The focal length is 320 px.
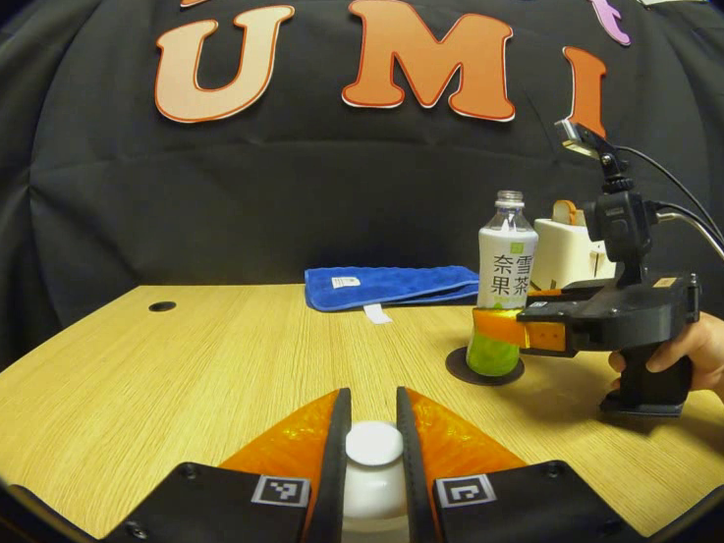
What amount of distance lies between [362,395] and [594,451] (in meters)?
0.231

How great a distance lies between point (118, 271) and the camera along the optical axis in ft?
1.834

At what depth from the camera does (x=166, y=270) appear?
596 millimetres

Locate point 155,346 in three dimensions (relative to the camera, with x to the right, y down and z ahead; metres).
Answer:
(-0.284, 0.119, 0.355)

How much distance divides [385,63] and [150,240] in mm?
626

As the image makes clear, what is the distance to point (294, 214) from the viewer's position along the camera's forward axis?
22.89 inches

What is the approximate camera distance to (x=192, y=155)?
512 millimetres

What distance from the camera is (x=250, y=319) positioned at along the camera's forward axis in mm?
476

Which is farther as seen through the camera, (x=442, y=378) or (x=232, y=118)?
(x=232, y=118)

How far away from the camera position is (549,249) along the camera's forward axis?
507mm

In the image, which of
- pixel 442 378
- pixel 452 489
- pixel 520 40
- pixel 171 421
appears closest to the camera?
pixel 452 489

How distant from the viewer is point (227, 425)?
0.755ft

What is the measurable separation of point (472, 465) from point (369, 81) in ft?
2.042

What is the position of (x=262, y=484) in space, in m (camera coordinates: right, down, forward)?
(-0.028, 0.069, 0.067)

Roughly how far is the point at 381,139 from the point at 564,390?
53.3 centimetres

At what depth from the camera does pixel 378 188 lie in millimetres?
572

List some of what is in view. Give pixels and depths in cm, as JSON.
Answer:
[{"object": "folded blue towel", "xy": [393, 288], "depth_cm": 55.1}, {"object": "tabletop", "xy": [210, 372], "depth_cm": 31.4}, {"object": "white teacup lid", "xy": [373, 475], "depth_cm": 9.0}, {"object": "coaster", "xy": [461, 369], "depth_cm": 32.5}]

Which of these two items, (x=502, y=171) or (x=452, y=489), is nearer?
(x=452, y=489)
